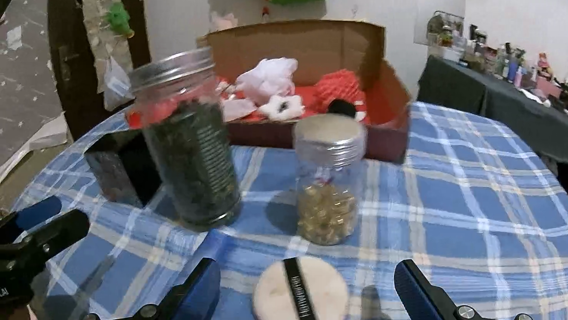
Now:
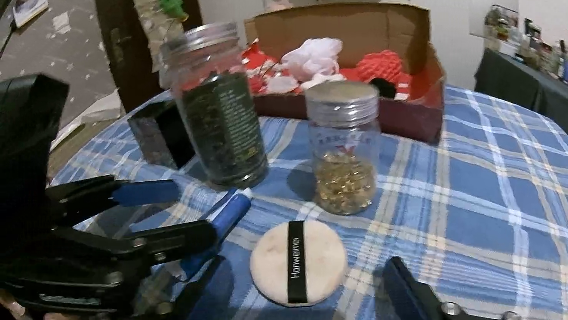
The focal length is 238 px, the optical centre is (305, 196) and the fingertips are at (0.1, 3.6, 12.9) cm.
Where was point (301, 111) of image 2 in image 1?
[269, 140]
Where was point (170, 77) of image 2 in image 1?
[135, 107]
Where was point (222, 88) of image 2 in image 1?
[199, 123]
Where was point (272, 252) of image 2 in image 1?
[274, 294]
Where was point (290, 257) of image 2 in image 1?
[295, 296]
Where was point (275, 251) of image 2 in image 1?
[277, 292]
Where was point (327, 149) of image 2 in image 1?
[308, 182]
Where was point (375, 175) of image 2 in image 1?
[358, 203]
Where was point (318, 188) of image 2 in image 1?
[302, 221]
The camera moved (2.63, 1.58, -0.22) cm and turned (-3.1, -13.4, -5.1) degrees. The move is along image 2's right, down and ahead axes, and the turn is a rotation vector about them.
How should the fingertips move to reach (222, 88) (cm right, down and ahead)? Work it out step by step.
Same point in image 1: (199, 123)
Lens distortion: noticeable, but triangulation still works here
With the camera's turn undone = (199, 123) rotated by (3.1, 13.4, 5.1) degrees = (266, 108)
Parallax in x = 266 − 222 = 44 px
Pixels from centre = 266 − 305 = -39 px
Depth = (focal length × move right − pixels from centre × move ahead) ÷ parallax = (238 × 2.63 − (-39) × (-0.22)) ÷ 44 = (625.94 − 8.58) ÷ 44 = 617.36 ÷ 44 = 14.0 cm
Right of the camera ≈ -5.6 cm
Down from the camera ≈ -7.2 cm
From the fingertips = (right, down, depth) − fingertips = (-5.6, -7.2, 14.0) − (0.1, 3.6, 12.9) = (-5.7, -10.8, 1.1) cm
Between the fingers? no
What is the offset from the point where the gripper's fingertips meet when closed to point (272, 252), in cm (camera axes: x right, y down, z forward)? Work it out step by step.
Same point in image 1: (274, 294)
Lens distortion: small
With the camera's turn undone = (274, 294) rotated by (3.1, 13.4, 5.1) degrees = (322, 278)
Parallax in x = 322 − 272 = 50 px
Pixels from centre = 322 − 305 = 17 px
Depth = (focal length × move right − pixels from centre × move ahead) ÷ parallax = (238 × 2.63 − 17 × (-0.22)) ÷ 50 = (625.94 − (-3.74)) ÷ 50 = 629.68 ÷ 50 = 12.6 cm
Right of the camera = (x − centre x) × depth ÷ focal length = (272 − 305) × 12.6 ÷ 238 = -1.7 cm
Down from the camera = (y − centre y) × depth ÷ focal length = (252 − 196) × 12.6 ÷ 238 = 3.0 cm
From the fingertips = (right, down, depth) − fingertips = (-1.7, 3.0, 12.6) − (0.1, 3.6, 12.9) = (-1.8, -0.6, -0.3) cm
Between the fingers? yes
